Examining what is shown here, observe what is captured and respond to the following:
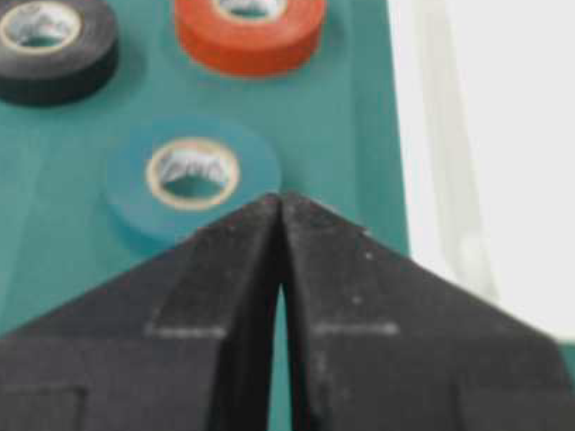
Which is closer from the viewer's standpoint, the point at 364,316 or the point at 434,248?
the point at 364,316

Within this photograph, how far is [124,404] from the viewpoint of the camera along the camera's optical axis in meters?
0.08

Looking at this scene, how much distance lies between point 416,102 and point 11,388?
0.30 metres

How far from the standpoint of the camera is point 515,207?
0.39 meters

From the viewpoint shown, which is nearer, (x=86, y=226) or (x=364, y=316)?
(x=364, y=316)

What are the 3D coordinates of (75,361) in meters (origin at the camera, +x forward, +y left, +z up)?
(0.084, 0.020, -0.013)

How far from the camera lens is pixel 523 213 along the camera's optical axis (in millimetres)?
389

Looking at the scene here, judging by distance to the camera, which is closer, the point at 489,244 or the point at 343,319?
the point at 343,319

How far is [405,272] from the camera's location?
110 millimetres

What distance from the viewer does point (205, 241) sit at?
0.408 feet

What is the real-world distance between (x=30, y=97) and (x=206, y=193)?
93mm

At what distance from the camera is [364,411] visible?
7.9 centimetres

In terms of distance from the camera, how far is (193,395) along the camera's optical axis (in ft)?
0.27

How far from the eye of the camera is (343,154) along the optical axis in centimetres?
40.7

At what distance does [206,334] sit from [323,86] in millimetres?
352

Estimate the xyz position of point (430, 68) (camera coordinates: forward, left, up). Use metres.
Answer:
(0.440, -0.069, 0.071)

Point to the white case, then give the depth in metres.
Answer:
(570, 97), 0.438 metres

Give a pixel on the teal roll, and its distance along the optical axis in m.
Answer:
(192,178), 0.389 m
